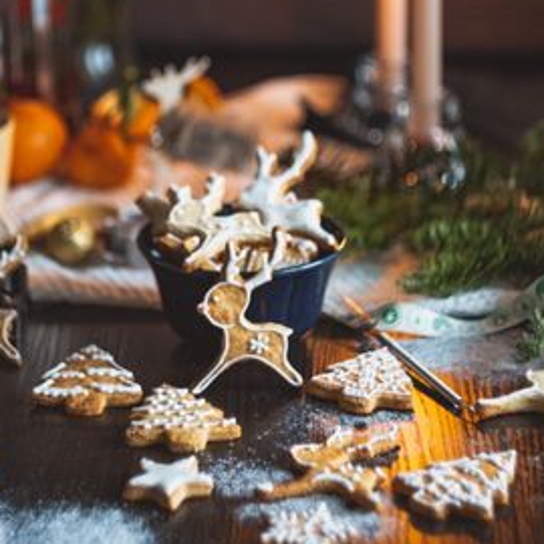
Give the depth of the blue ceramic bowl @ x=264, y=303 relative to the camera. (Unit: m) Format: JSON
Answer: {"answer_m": 1.479}
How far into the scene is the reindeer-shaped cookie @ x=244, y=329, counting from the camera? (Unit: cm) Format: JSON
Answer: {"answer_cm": 144.9}
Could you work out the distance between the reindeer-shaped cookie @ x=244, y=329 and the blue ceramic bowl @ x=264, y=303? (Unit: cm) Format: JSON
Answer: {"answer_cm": 3.6}
